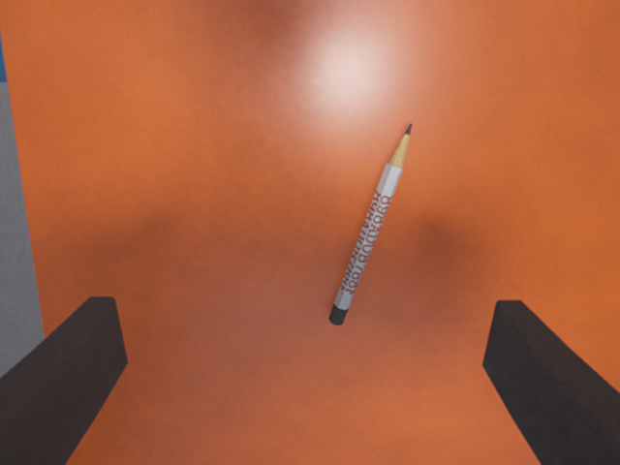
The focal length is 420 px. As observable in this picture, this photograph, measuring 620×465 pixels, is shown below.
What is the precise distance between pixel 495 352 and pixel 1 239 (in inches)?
55.23

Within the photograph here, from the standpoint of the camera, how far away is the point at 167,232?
225 millimetres

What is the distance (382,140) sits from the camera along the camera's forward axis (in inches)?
8.01

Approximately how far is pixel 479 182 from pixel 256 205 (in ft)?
0.376

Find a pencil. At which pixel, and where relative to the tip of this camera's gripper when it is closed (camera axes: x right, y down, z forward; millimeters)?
(370,231), offset (32, -30, 95)

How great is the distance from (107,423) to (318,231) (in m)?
0.202

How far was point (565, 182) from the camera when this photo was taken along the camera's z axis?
210 millimetres

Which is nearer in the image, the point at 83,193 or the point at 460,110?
the point at 460,110

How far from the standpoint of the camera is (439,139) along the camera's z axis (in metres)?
0.203

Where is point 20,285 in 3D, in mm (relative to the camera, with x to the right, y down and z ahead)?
(-855, 156, 1229)

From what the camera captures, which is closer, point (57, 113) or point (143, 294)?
point (57, 113)

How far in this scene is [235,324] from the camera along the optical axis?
0.248 metres

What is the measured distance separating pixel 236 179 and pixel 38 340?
141.4 cm

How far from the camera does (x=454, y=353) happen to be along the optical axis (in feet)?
0.828

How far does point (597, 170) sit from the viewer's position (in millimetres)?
207

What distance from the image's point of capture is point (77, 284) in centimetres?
23.9

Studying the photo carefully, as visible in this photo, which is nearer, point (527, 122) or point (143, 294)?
point (527, 122)

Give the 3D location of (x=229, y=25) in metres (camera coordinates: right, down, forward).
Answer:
(-0.036, -0.092, 0.185)
